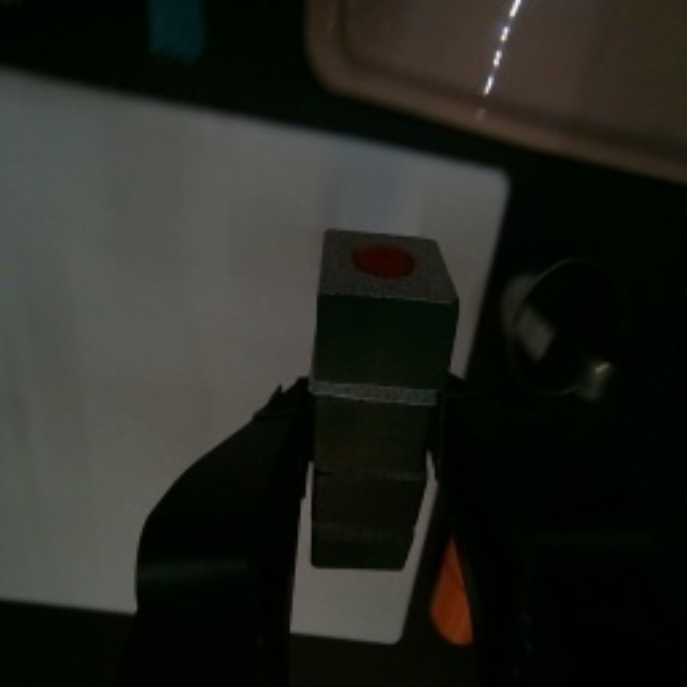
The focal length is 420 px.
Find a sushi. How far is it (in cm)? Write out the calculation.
Position in the image: (382, 363)
Opposite edges: (316, 397), (433, 409)
Size in pixels = √((433 − 316)² + (409 − 397)²) = 118 px
Actual size ≈ 3.5 cm
Depth = focal length × actual size / size in pixels = 420 × 3.5 / 118 = 12.5 cm
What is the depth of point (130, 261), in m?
0.237
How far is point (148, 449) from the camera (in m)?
0.280
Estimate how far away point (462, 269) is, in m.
0.234
